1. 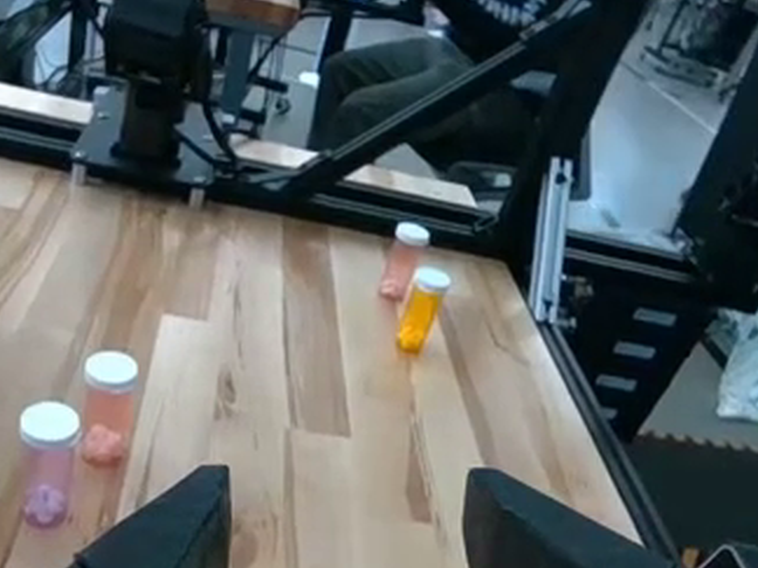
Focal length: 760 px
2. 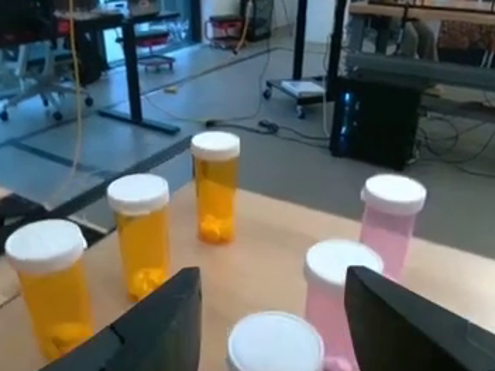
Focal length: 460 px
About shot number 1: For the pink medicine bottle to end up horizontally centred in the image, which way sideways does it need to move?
Right
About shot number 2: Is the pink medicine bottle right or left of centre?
Right
